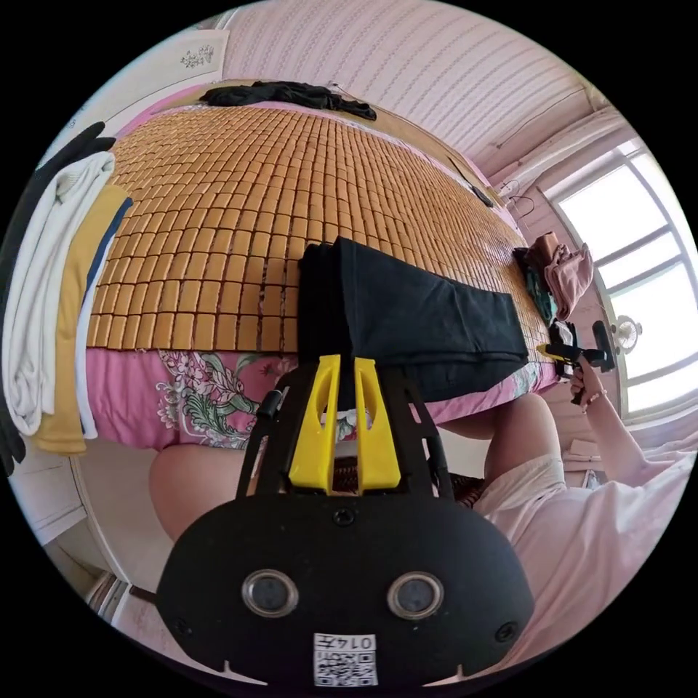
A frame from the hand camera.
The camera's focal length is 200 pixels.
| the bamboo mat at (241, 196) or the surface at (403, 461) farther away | The bamboo mat at (241, 196) |
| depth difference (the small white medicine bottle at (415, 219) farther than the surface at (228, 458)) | Not in this picture |
